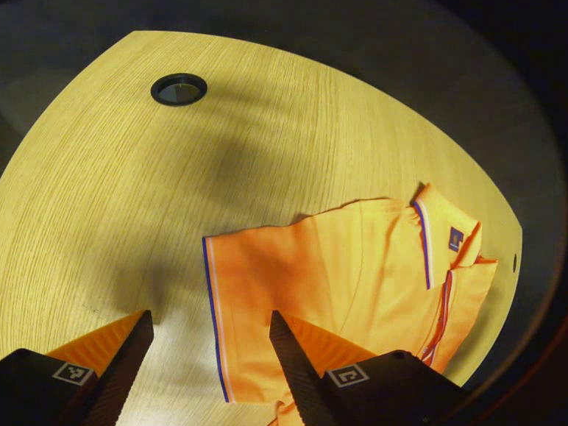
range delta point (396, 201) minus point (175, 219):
6.3 centimeters
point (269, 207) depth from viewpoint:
18.3 centimeters
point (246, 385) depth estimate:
13.9 centimeters
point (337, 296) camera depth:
18.3 centimeters
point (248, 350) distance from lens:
14.9 centimeters
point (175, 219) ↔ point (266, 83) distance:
18.6 centimeters
